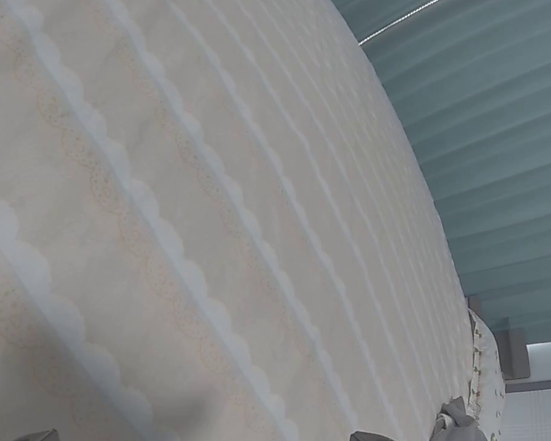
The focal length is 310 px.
measured distance the spot at (442,278) to the spot at (212,54) (cm): 86.8
measured distance the spot at (47,119) to the spot at (299,74) (cm): 37.5
measured distance the spot at (250,279) to the spot at (331,204) (cm): 18.3
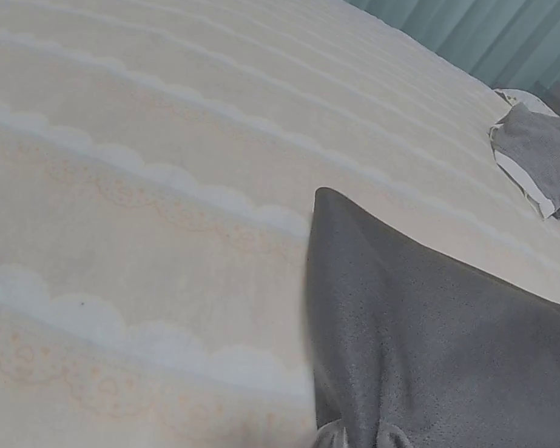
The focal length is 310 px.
measured distance the spot at (264,39) to the spot at (451,333) (cm): 34.0
measured distance the spot at (448,2) to the spot at (97,400) (cm): 171.3
measured distance the spot at (528,368) to the spot at (141,211) (cm): 20.7
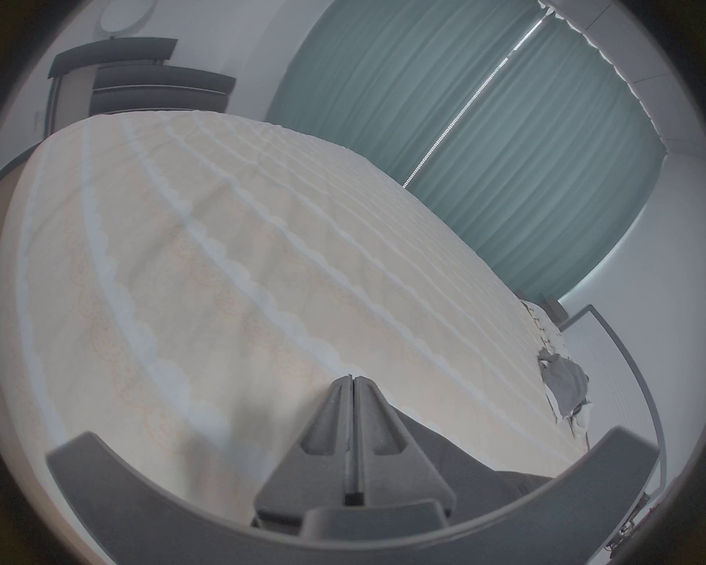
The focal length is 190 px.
measured distance the spot at (462,173) to the spot at (507,197) (cm): 39.0
measured distance the spot at (467,363) to the spot at (343,182) (cm): 42.9
measured distance the spot at (273,230) to the spot at (289,268) (cm): 5.0
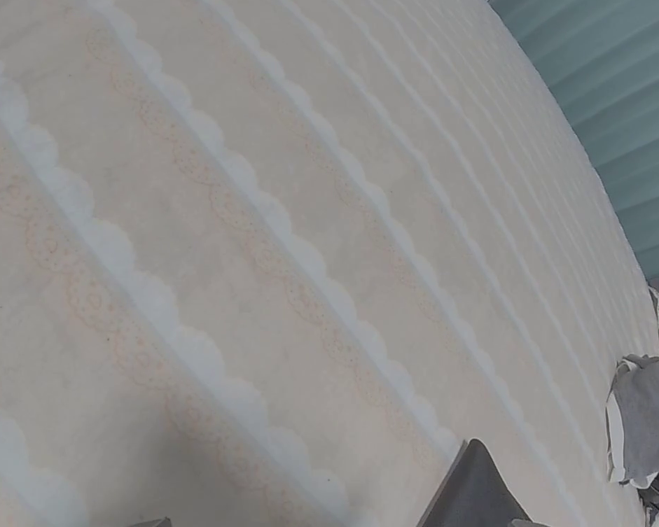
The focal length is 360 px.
measured distance the spot at (625,299) to the spot at (209,498) (cm): 92.7
measured distance the spot at (583,129) to the spot at (63,357) (cm): 169.1
measured distance the spot at (444,364) to the spot at (330,76) (cm): 22.3
